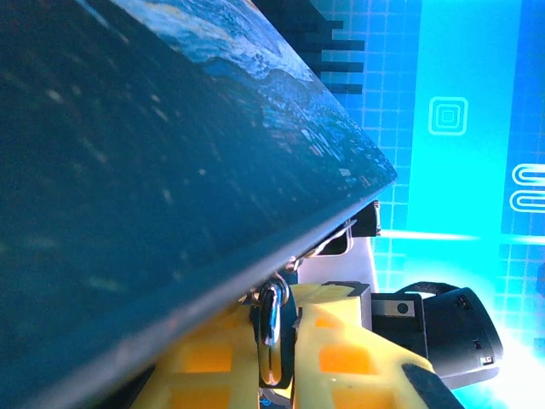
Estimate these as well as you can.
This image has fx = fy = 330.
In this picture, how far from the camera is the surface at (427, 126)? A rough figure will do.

Roughly 67 centimeters from the viewpoint.

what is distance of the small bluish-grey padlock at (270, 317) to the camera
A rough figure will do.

Somewhere near 8 centimeters.

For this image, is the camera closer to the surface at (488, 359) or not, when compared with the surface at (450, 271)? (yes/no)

Yes

